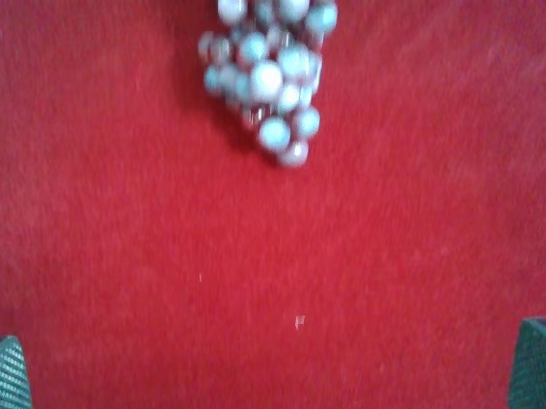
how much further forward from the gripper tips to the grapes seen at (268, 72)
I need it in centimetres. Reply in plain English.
21.5 cm or so.
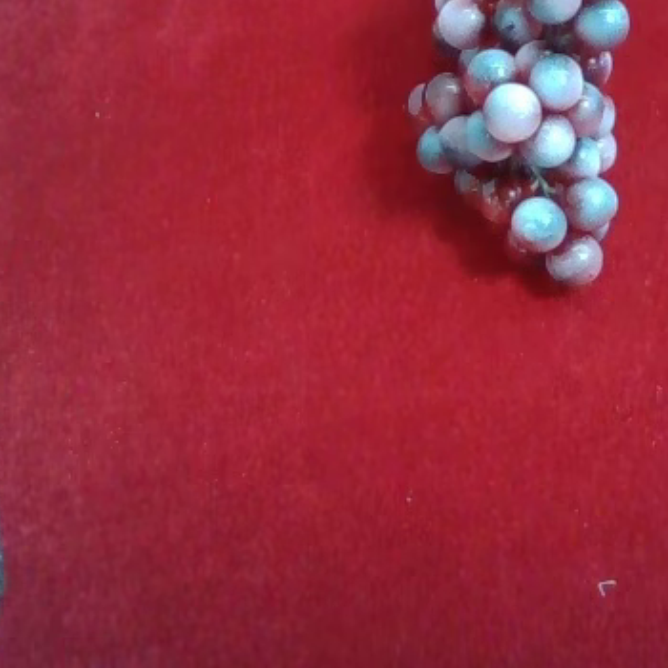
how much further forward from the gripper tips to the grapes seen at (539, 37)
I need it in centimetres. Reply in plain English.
28.5 cm or so.
